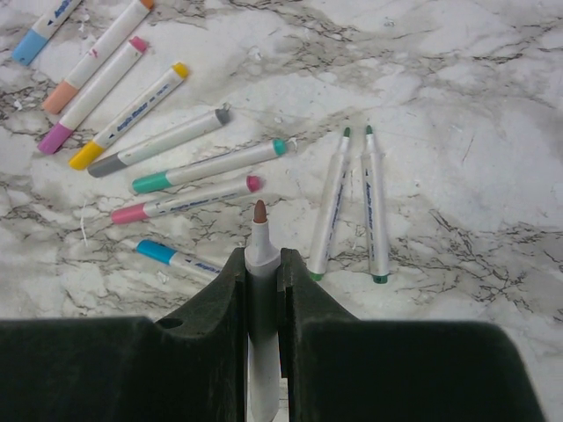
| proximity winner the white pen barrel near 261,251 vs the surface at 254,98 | The white pen barrel near 261,251 |
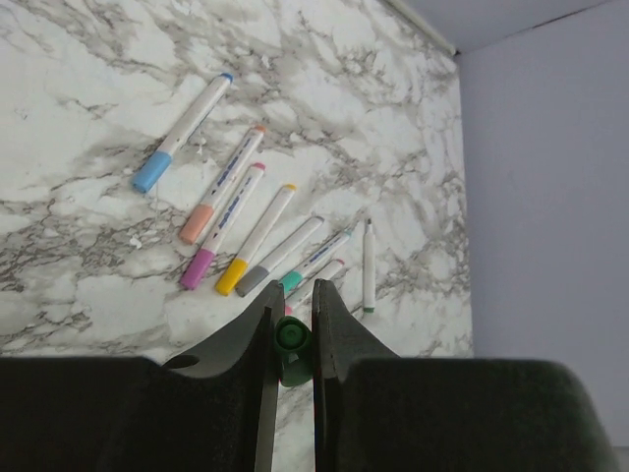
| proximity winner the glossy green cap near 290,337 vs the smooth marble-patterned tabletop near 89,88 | The glossy green cap |
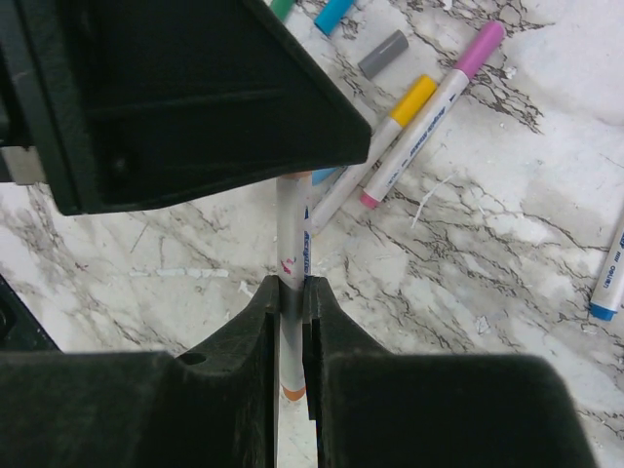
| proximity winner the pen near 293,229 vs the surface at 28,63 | The surface at 28,63 |
